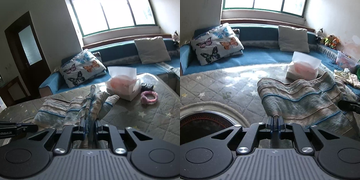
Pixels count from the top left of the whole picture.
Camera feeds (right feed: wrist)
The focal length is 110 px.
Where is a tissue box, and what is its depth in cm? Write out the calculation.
Pixel: (302, 71)
Edge pixels: (289, 63), (318, 73)
Size in the image = √((318 - 289)² + (73 - 63)²) = 31 px
Actual size ≈ 12.6 cm
Distance = focal length × actual size / size in the image = 110 × 12.6 / 31 = 44.7 cm
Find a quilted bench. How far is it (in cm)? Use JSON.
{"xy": [216, 87], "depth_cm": 34.1}
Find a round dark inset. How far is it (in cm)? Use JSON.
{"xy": [196, 130], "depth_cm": 21.3}
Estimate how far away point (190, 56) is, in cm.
98.7
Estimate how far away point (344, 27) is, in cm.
152.6
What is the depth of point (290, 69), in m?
0.433
